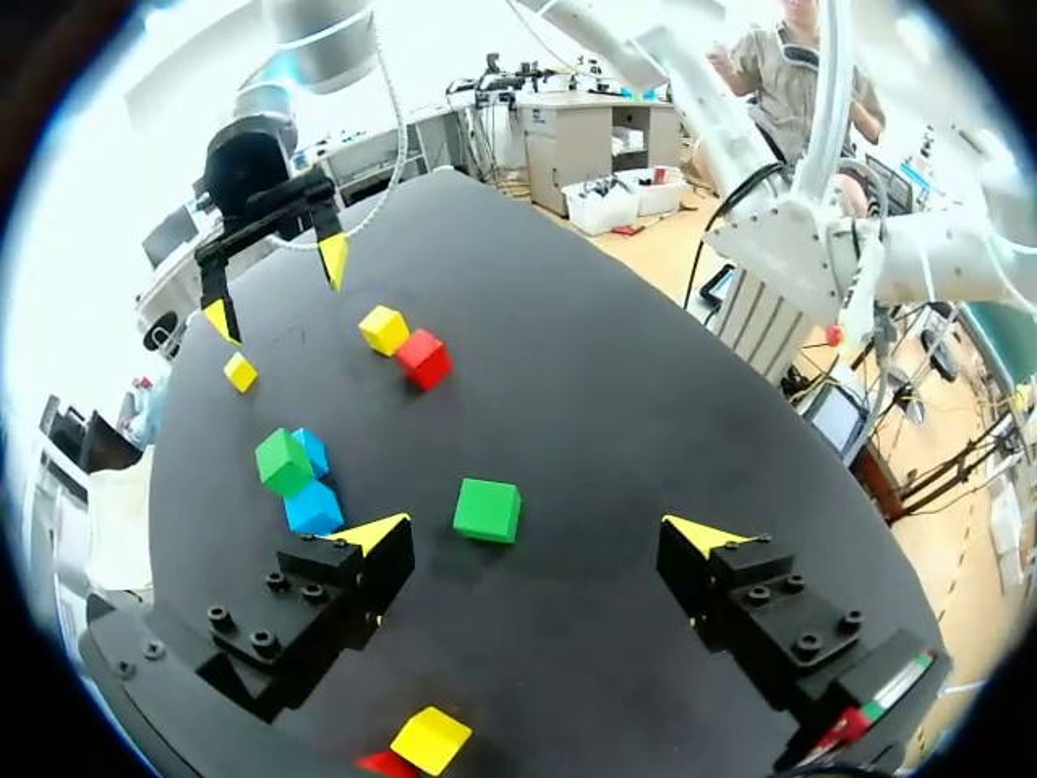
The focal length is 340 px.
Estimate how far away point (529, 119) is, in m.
1.522
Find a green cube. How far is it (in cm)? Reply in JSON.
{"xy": [488, 503], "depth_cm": 18.1}
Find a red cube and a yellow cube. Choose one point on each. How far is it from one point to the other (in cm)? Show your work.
Red cube: pixel (423, 355), depth ~ 24.6 cm
Yellow cube: pixel (383, 328), depth ~ 27.0 cm
Gap across the image ~ 5.5 cm
Depth gap = 27.0 - 24.6 = 2.4 cm
Total distance = sqrt(gap across the image**2 + depth gap**2) = sqrt(5.5**2 + 2.4**2) = 6.0 cm
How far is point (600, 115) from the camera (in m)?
1.453
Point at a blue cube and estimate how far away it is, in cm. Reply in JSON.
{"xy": [315, 446], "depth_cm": 22.5}
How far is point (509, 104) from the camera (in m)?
1.533
